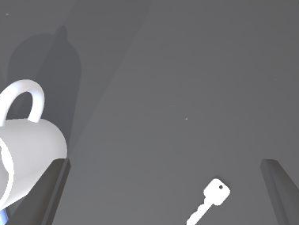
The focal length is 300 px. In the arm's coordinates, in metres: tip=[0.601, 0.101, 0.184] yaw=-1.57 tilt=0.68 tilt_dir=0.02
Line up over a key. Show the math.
Key: at (210, 199)
Spot straight below the gripper: (170, 125)
Offset right in the picture ≈ 0.040 m
Offset up in the picture ≈ -0.072 m
Picture right, in the arm's axes = (cos(yaw), sin(yaw)) = (cos(-1.57), sin(-1.57)) = (0.001, -1.000)
Picture up, in the arm's axes = (-sin(yaw), cos(yaw)) = (1.000, 0.001)
Move = offset right · picture right + offset up · picture up = 0.040 · (0.001, -1.000) + (-0.072) · (1.000, 0.001) = (-0.072, -0.040) m
Goal = tip + move = (0.601, 0.101) + (-0.072, -0.040) = (0.529, 0.061) m
Length of the move = √((-0.072)² + (-0.040)²) = 0.082 m
Lined up already (within 0.02 m)? 0.082 ≥ 0.02, so no
